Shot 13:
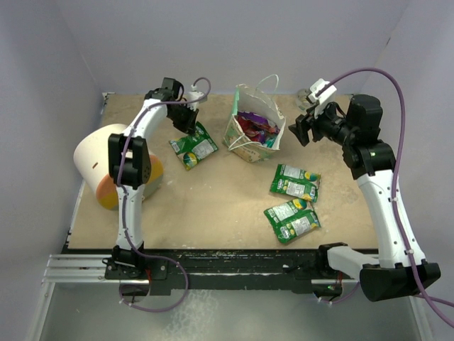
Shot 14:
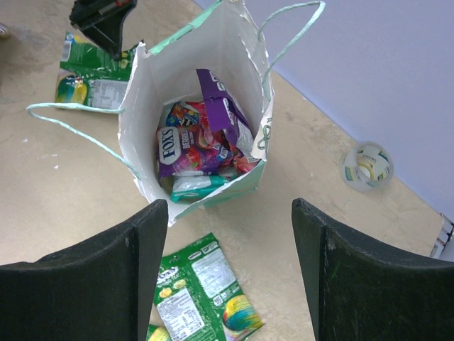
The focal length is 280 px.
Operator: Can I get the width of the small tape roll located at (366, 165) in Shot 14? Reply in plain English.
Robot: The span of the small tape roll located at (366, 165) in Shot 14 from edge to edge is 10.4 centimeters.
